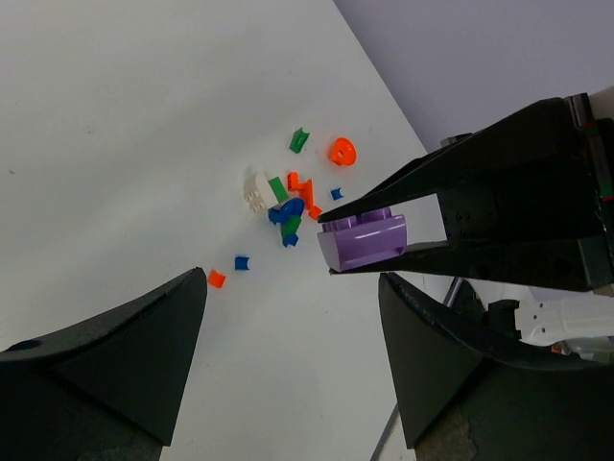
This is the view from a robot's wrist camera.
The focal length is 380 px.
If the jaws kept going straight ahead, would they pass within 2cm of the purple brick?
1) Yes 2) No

2) No

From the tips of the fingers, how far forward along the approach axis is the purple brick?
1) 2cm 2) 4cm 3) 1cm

1) 2cm

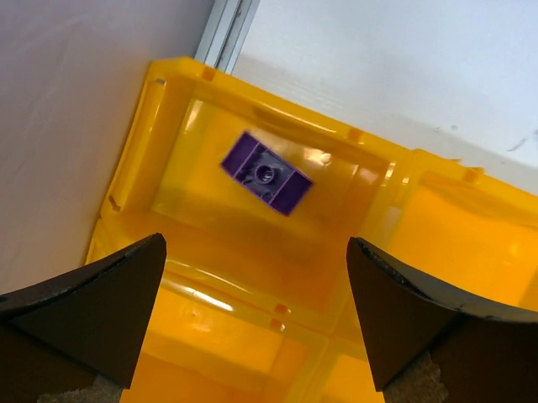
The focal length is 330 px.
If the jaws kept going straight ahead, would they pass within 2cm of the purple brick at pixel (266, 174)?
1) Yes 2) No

2) No

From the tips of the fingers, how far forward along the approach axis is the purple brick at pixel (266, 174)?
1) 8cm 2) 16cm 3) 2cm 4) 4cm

1) 8cm

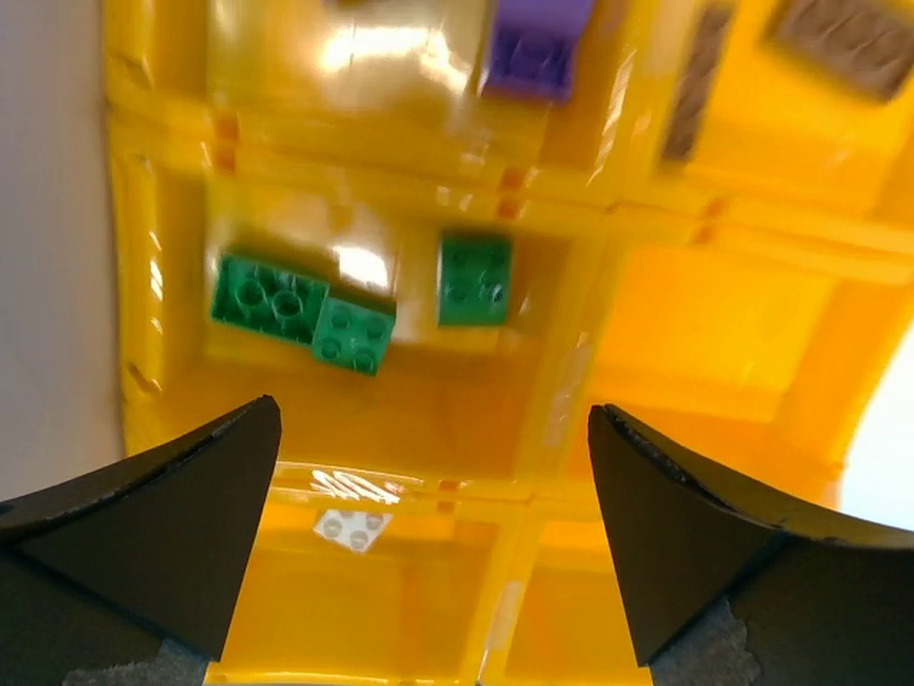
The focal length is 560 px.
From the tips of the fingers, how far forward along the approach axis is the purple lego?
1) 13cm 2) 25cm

1) 13cm

